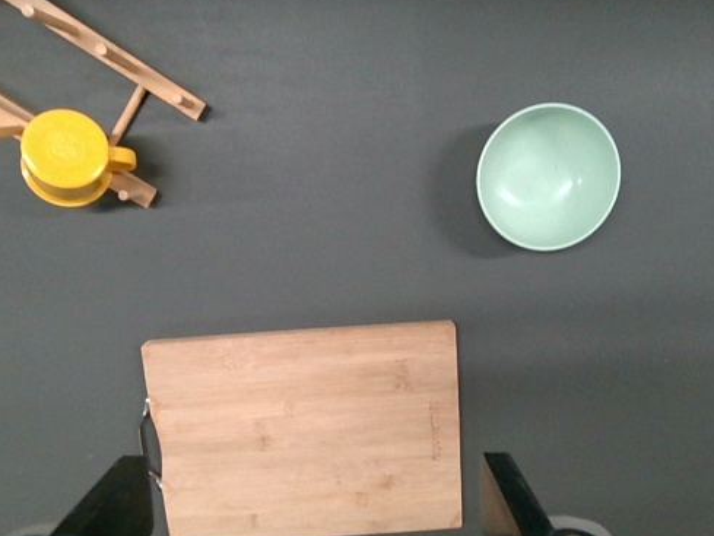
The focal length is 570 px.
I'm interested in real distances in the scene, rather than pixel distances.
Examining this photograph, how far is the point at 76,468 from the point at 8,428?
86 mm

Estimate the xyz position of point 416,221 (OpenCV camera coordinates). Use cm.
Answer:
(6.2, -4.8, 58.6)

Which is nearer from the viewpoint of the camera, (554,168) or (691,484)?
(554,168)

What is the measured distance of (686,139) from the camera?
1.889ft

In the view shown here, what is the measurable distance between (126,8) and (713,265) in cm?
65.3

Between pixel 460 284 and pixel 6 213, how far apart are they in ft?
1.564

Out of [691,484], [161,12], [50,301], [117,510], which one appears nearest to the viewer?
[117,510]

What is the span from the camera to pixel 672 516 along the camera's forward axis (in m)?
0.646

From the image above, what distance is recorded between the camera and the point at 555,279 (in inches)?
23.53

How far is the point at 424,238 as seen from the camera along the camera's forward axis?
23.18 inches

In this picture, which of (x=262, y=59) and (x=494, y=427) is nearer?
(x=262, y=59)

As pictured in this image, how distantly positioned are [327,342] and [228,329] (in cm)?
10.8

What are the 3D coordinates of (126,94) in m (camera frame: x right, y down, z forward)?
(-0.229, -0.172, 0.560)

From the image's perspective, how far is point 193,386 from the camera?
598mm

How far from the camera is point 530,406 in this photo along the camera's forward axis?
0.621 m

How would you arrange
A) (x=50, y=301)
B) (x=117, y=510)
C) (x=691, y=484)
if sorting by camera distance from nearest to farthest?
(x=117, y=510) < (x=50, y=301) < (x=691, y=484)

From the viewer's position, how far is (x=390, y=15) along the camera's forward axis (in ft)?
1.812

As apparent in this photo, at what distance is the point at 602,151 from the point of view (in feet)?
1.762

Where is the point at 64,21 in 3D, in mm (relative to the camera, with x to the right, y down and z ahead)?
(-263, -222, 507)

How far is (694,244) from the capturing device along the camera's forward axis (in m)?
0.594

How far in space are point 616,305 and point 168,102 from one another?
1.672 feet

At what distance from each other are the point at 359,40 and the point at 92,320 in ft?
1.316

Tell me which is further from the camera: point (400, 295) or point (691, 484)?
point (691, 484)
